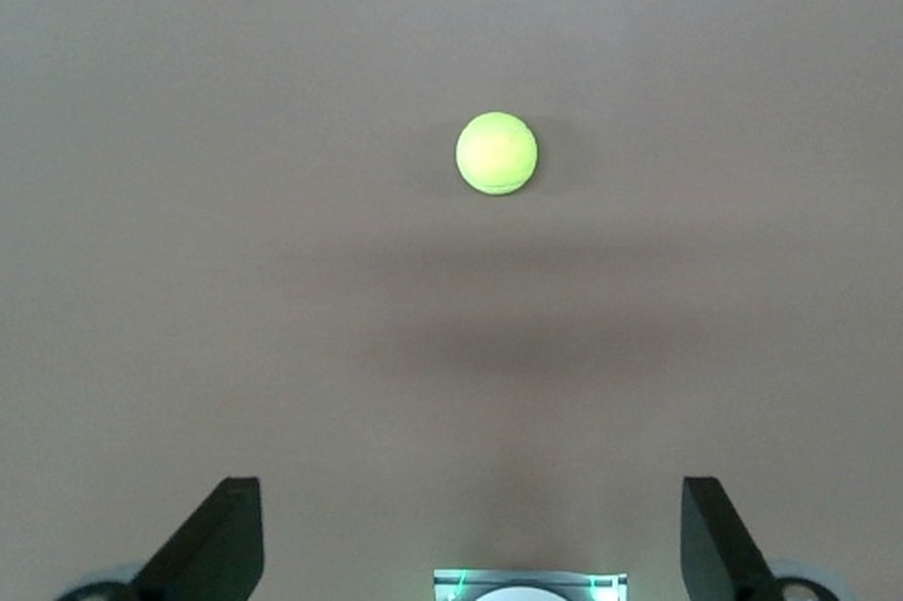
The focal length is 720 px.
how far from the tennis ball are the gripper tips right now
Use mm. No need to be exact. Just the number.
407
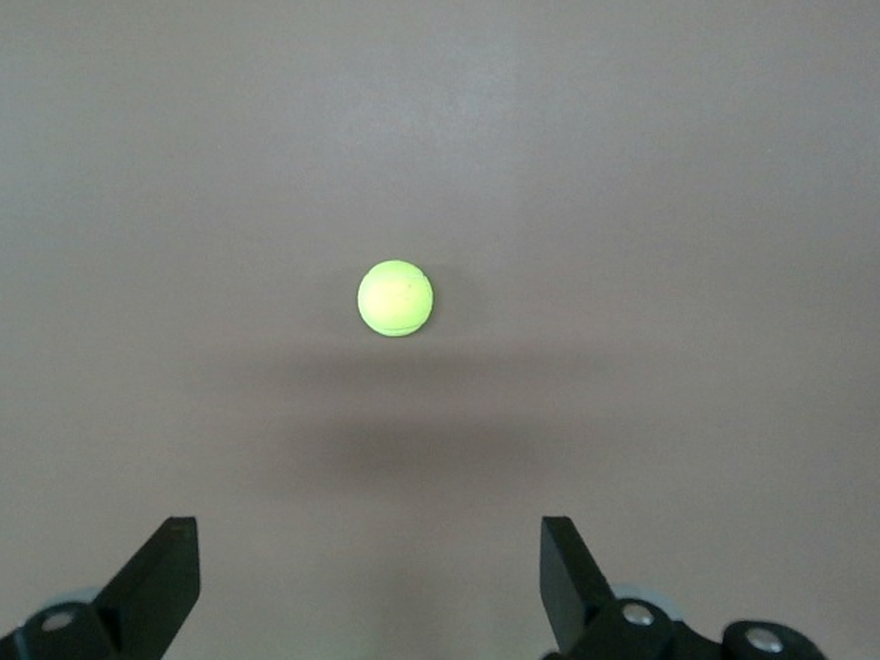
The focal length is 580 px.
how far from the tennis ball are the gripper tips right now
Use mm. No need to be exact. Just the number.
325
